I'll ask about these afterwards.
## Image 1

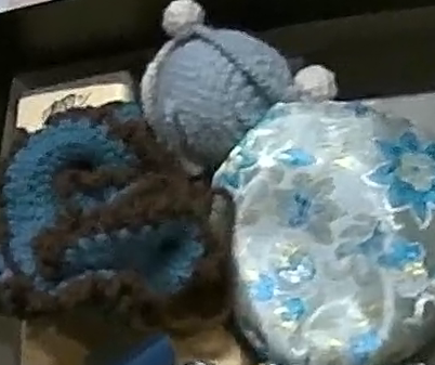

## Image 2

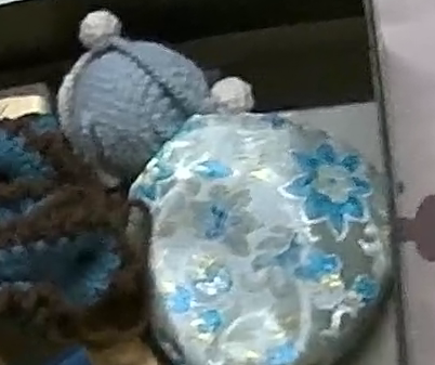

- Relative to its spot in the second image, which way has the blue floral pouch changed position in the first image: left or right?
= right
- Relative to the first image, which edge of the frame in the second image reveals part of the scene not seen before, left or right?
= right
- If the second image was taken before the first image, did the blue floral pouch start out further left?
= yes
